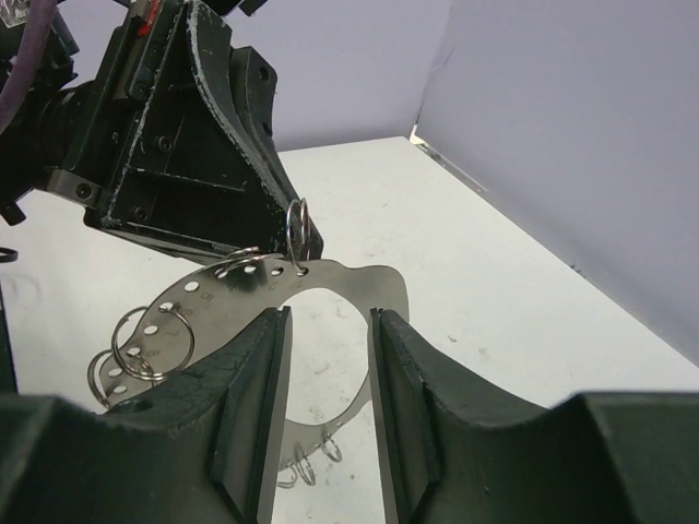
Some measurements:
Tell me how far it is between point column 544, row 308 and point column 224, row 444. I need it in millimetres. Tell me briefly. From point column 544, row 308 to point column 224, row 444 it is 630 millimetres.
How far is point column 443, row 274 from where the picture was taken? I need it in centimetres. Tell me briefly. The distance between the lens and point column 443, row 274 is 64.6 centimetres.
